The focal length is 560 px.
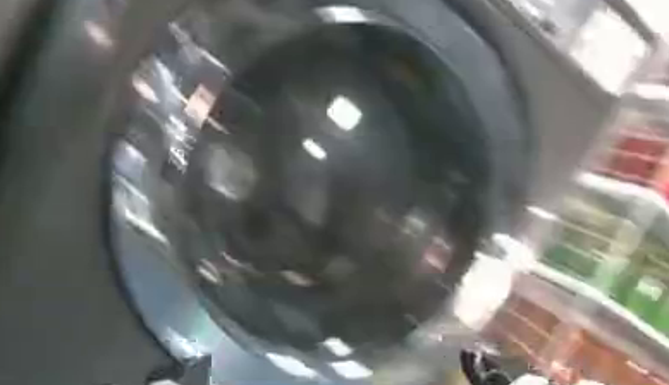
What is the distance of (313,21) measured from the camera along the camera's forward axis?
675 millimetres

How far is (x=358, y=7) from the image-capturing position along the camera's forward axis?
2.261 feet

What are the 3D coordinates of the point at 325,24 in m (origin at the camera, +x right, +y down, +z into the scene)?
(-0.011, -0.199, 0.681)

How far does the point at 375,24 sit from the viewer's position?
69.4cm

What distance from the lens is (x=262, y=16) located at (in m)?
0.65

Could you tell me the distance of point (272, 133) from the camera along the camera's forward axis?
695 millimetres

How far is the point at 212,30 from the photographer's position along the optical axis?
2.082 ft

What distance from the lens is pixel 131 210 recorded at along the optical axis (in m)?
0.60

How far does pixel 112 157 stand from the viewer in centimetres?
59.7

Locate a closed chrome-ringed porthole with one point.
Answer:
(325, 177)
